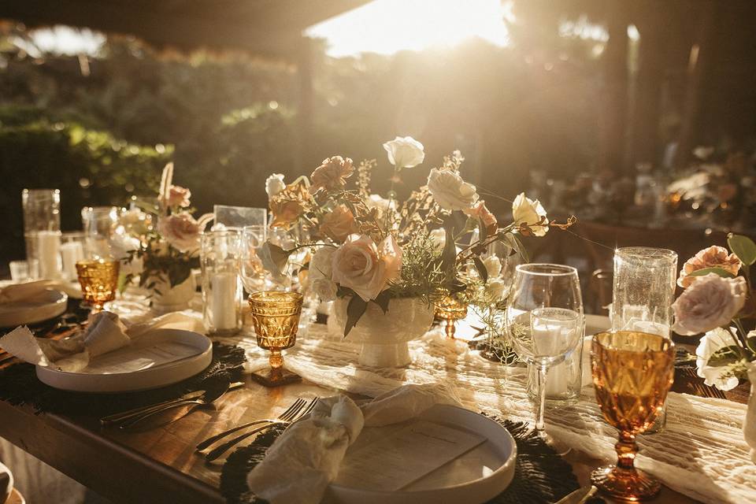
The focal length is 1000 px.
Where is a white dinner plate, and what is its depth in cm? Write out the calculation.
Pixel: (138, 364)
Opposite edges: (42, 381), (212, 348)
Span in the image = sqrt((212 - 42)^2 + (381 - 348)^2) = 173 px
True span ≈ 25.7 cm
Distance = focal length * true span / span in the image = 1000 * 25.7 / 173 = 148.6 cm
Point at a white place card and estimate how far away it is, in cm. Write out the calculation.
Pixel: (404, 456)
Opposite edges: (336, 479), (483, 437)
Span in the image = sqrt((483 - 336)^2 + (479 - 437)^2) = 153 px
True span ≈ 18.1 cm
Distance = focal length * true span / span in the image = 1000 * 18.1 / 153 = 118.3 cm
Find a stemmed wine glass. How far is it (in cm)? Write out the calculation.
Pixel: (545, 320)
Opposite edges: (539, 430), (546, 264)
Span in the image = sqrt((546 - 539)^2 + (430 - 264)^2) = 166 px
True span ≈ 21.0 cm
Distance = focal length * true span / span in the image = 1000 * 21.0 / 166 = 126.5 cm
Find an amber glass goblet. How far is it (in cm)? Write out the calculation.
Pixel: (276, 331)
Opposite edges: (276, 290), (276, 386)
Span in the image = 386 - 290 = 96 px
True span ≈ 14.1 cm
Distance = focal length * true span / span in the image = 1000 * 14.1 / 96 = 146.9 cm
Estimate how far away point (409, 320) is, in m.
1.496
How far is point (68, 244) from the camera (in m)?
2.228
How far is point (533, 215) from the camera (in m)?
1.453
